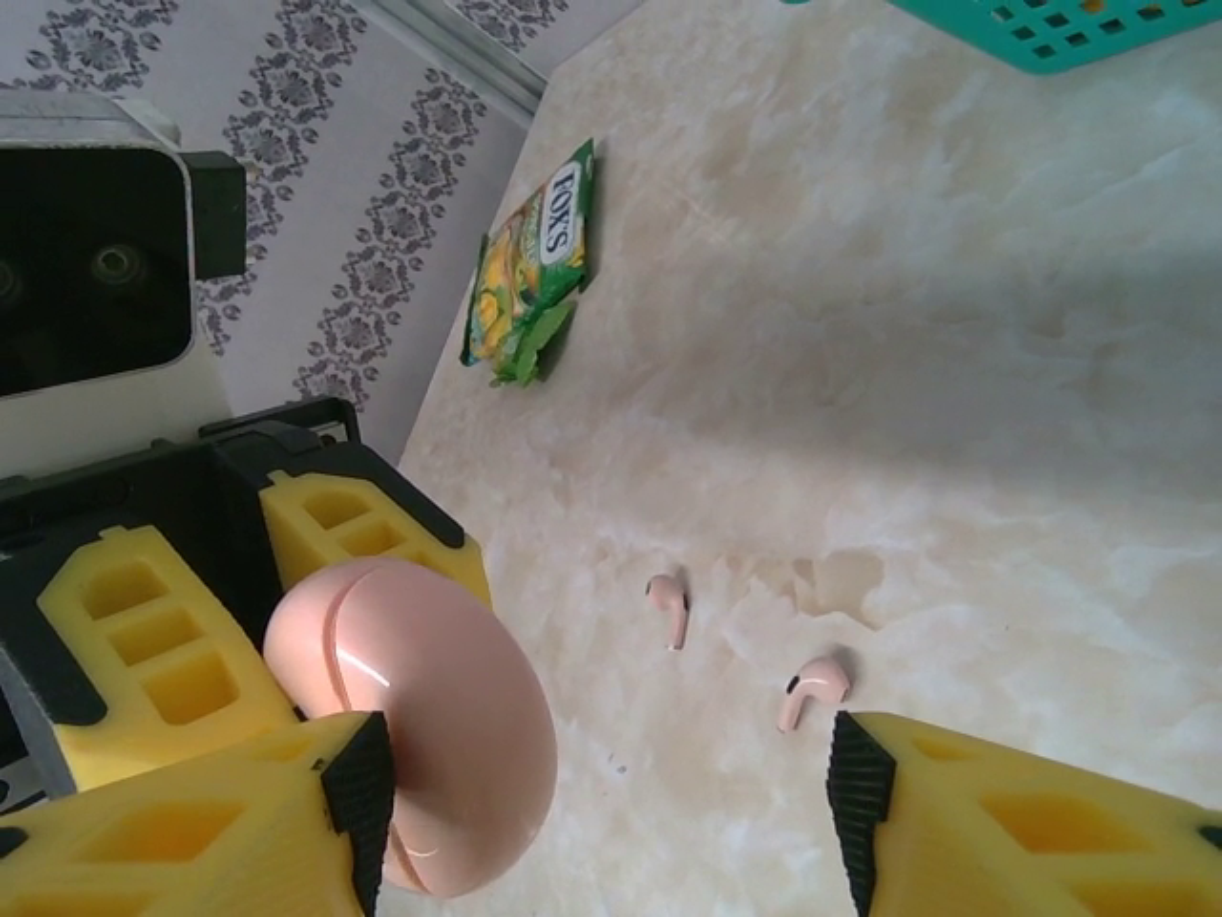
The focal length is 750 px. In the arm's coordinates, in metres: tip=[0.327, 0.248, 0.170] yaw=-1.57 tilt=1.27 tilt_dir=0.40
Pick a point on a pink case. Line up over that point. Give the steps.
Pink case: at (411, 736)
Going straight down, the gripper lands at: (1138, 863)
Offset right in the image ~ -0.014 m
Offset up in the image ~ 0.000 m
Image right, in the arm's axes = (cos(yaw), sin(yaw)) = (cos(-1.57), sin(-1.57)) = (0.001, -1.000)
Image up, in the arm's axes = (-sin(yaw), cos(yaw)) = (1.000, 0.001)
Move = offset right * image right + offset up * image up = -0.014 * (0.001, -1.000) + 0.000 * (1.000, 0.001) = (0.000, 0.014) m
Target = tip + move = (0.327, 0.248) + (0.000, 0.014) = (0.327, 0.262) m
Distance to move = sqrt(0.000**2 + 0.014**2) = 0.014 m
Lined up before moving (within 0.02 m)? 0.014 < 0.02, so yes
